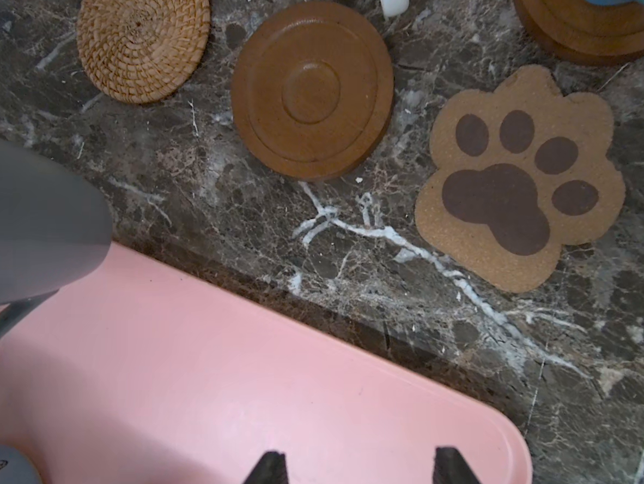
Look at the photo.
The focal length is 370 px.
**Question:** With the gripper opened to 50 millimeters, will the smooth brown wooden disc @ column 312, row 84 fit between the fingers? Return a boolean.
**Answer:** False

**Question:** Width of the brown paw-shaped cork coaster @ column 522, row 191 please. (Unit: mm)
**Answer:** 117

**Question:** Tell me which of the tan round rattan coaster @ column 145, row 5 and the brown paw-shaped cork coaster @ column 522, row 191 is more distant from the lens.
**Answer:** tan round rattan coaster

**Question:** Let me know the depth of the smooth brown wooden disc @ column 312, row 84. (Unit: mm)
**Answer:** 242

